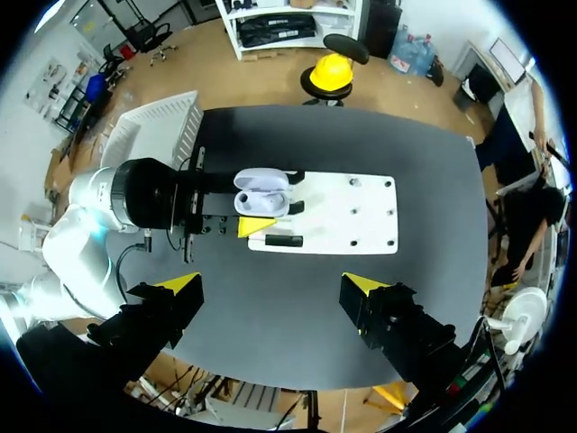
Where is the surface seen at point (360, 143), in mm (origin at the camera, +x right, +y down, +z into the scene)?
(185, -149, 384)

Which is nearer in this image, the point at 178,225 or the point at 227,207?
the point at 178,225

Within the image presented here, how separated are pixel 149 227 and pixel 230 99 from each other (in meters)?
1.585

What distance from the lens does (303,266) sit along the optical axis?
34.7 centimetres

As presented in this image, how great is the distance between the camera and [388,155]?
0.370 meters

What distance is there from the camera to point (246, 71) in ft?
4.730

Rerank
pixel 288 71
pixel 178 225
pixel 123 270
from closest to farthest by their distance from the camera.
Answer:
pixel 178 225 → pixel 123 270 → pixel 288 71

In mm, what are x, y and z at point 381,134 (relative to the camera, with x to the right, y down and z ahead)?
(248, -180, 382)

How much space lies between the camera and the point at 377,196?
34.9 cm

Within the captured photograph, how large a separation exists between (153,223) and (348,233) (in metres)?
0.316

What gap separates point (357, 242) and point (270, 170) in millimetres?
250

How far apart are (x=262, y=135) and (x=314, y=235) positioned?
250 mm

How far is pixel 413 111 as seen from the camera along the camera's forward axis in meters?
1.156

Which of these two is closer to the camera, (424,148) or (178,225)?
(178,225)

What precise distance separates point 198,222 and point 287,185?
0.103 metres

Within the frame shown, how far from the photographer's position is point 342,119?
402 millimetres

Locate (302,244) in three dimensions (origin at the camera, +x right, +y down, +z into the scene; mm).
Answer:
(41, 57, 317)

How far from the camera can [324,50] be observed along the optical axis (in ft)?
4.613

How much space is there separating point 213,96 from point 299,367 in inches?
73.20

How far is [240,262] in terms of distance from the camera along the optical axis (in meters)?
0.362

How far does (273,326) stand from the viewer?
12.95 inches

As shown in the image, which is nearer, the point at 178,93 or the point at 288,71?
the point at 288,71

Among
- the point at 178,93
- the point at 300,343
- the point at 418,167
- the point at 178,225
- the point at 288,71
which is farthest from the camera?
the point at 178,93
